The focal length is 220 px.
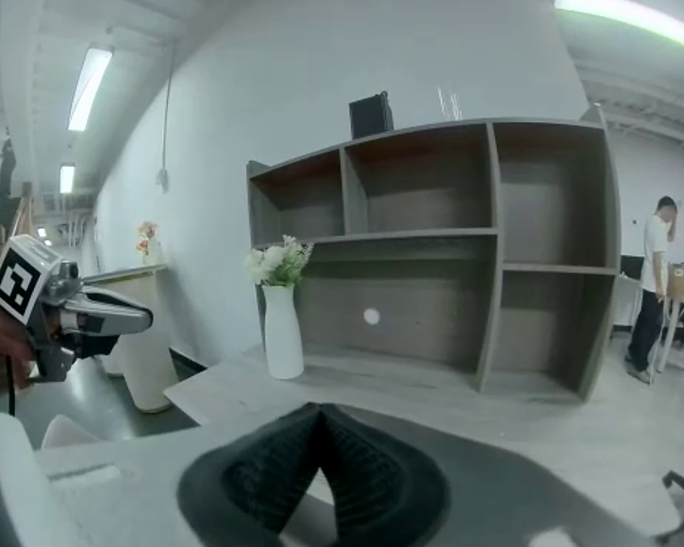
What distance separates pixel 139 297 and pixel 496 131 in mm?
1426

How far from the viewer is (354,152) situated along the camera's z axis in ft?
1.693

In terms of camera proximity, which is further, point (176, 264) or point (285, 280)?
point (176, 264)

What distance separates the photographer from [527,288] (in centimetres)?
46.2

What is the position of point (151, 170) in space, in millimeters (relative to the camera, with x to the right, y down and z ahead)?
(-1398, -814, 1260)

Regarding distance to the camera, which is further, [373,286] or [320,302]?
[320,302]

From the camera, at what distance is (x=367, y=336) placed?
67.1 cm

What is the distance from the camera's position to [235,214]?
0.896 meters

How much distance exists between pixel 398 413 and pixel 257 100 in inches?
45.82

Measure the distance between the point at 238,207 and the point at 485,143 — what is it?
887 mm

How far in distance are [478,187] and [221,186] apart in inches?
39.07

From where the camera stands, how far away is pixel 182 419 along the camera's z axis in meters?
0.807

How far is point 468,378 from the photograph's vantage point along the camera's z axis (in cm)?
47.8

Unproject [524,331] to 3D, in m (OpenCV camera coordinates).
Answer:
(0.461, 0.133, 0.469)

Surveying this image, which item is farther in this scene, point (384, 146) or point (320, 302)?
point (320, 302)

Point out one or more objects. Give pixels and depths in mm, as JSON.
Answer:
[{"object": "dark box", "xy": [372, 114], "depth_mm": 477}]

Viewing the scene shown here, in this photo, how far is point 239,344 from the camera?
995 millimetres

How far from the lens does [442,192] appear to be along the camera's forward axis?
0.522 metres
